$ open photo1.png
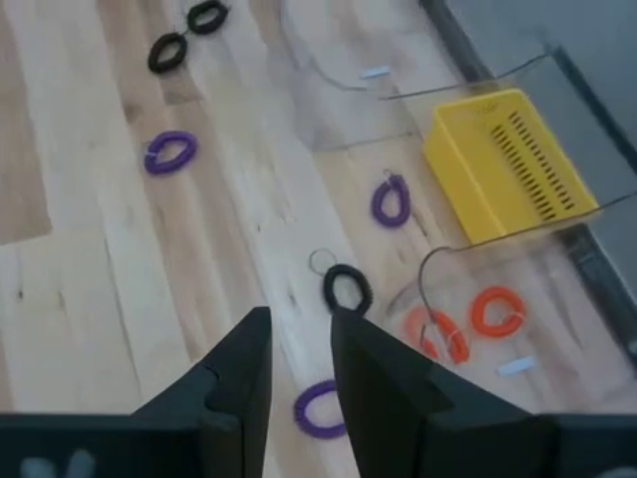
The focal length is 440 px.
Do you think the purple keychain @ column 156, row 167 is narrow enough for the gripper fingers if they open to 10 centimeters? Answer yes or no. Yes
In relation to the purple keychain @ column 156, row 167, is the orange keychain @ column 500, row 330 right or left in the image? right
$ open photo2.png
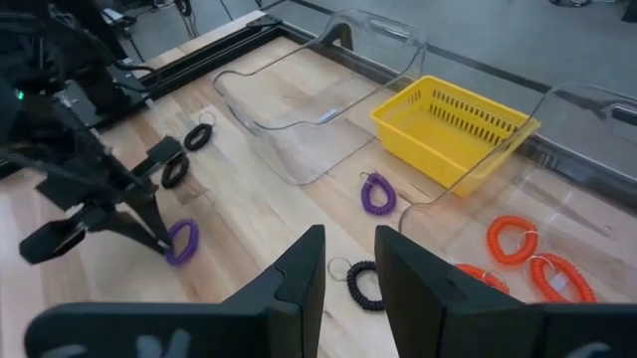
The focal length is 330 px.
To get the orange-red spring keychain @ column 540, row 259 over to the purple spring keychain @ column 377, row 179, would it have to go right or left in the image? left
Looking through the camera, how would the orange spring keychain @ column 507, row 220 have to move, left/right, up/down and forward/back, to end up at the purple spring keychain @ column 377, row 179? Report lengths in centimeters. left 12.3; up 4.2; forward 6.7
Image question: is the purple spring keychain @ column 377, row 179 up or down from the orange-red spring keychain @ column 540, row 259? up
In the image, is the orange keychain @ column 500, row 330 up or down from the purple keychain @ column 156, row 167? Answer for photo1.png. down
